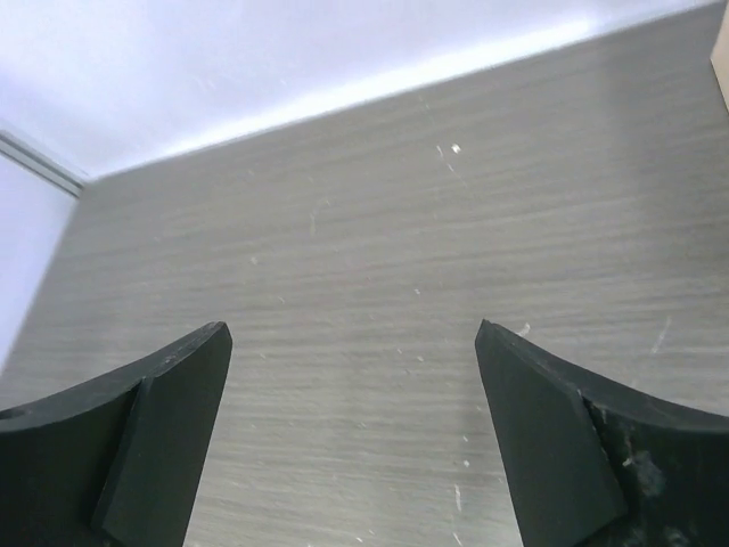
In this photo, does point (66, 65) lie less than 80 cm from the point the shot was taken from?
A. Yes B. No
A
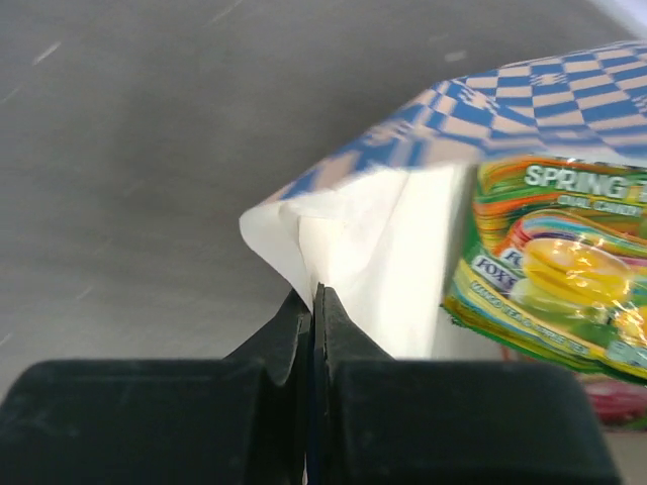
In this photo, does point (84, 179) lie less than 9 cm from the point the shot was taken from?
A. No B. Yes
A
